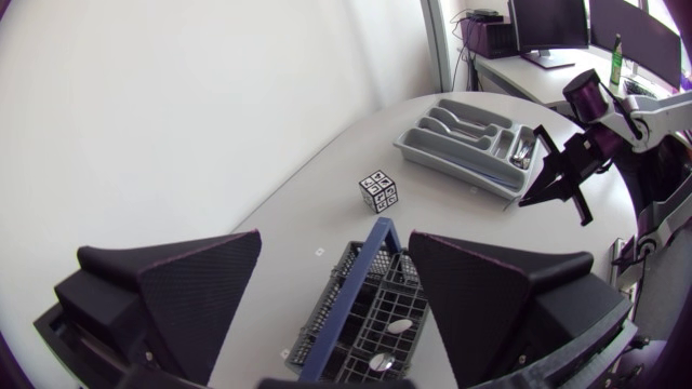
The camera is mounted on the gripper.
> Not the pixel distance, the real one: how far is the spot at (526, 156) from the spot at (410, 170) (cm)? A rough figure will do. Reply in plain English.
Estimated: 33cm.
> From this vantage point, how far off is the spot at (428, 112) (cm)? A rough figure will do. Reply in plain English.
Estimated at 69cm.
> What's the z-distance of the spot at (526, 156) from the camera (cm)? A rough figure will do. Reply in plain English.
Somewhere near 50cm.
> How far into the scene is the spot at (491, 9), counting from the camera (cm)? A rough figure will do. Reply in plain English.
The spot at (491, 9) sits about 130cm away.
> What's the distance between the spot at (491, 9) and the spot at (469, 71) (cm)? A rough figure will do. Reply in plain English.
Estimated: 81cm.
